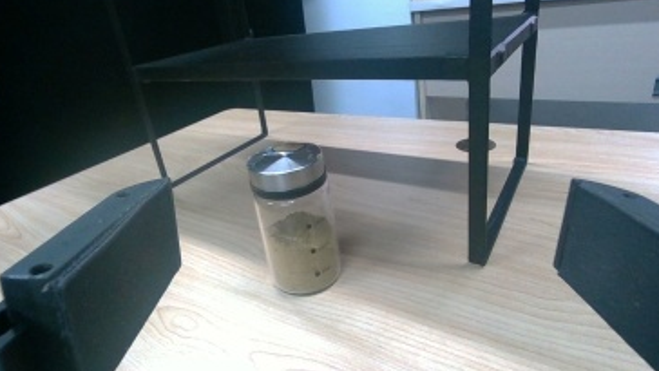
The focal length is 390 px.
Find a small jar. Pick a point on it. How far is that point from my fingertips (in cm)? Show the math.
Where the fingertips would meet: pixel (361, 195), depth ≈ 11.2 cm
Small jar: pixel (297, 219), depth ≈ 36.2 cm
Forward = object depth - fingertip depth = 36.2 - 11.2 = 25.0 cm
Right of the fingertips ≈ -3.8 cm
Down from the fingertips ≈ 4.1 cm
Distance = √(forward² + right² + down²) = √(25.0² + (-3.8)² + 4.1²) = 25.6 cm
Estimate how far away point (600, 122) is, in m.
1.467
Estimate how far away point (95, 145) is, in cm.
131.2
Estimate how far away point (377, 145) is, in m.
0.714
